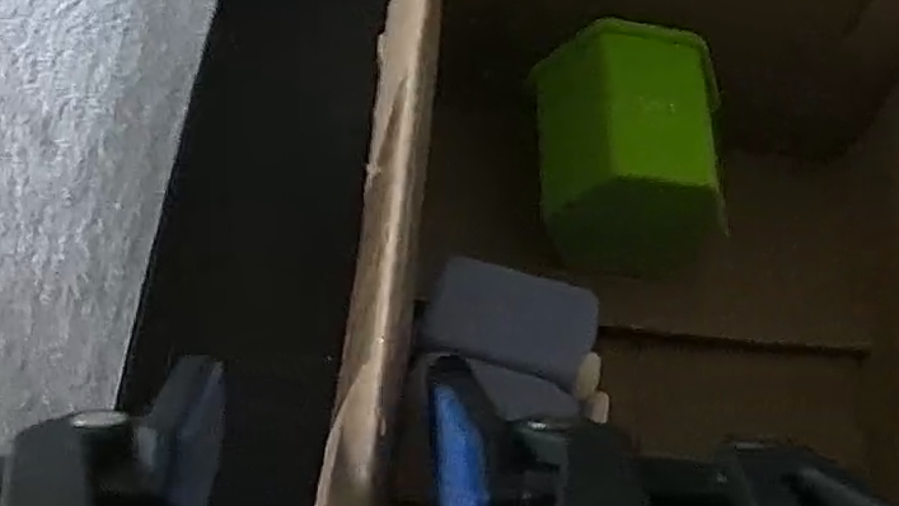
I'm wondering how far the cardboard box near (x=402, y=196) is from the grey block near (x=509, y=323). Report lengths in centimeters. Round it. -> Roughly 5 centimeters.
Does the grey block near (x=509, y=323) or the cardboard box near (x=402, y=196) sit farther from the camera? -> The grey block.
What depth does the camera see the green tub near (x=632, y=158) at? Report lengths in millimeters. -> Roughly 209 millimeters.
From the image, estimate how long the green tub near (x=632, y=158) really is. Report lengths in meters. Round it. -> Roughly 0.07 meters.
